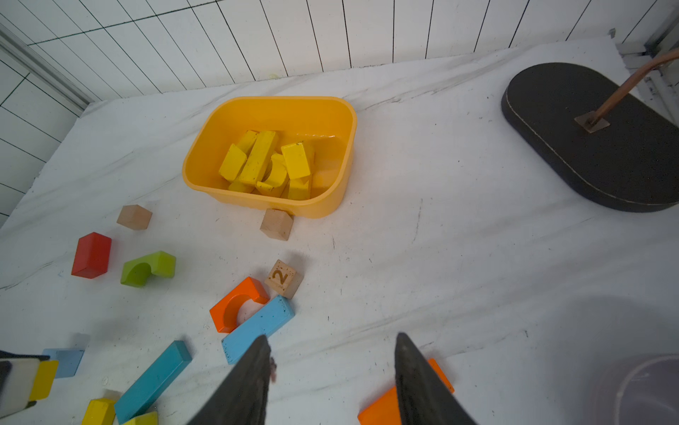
The left/right displacement of the orange arch block seen at (x=248, y=289) relative to the tool tip is 4 inches left.
Relative to my fingers, the short yellow rectangular block seen at (x=253, y=171) is on my left.
The estimated depth of the orange arch block seen at (x=248, y=289) from the camera is 11 inches.
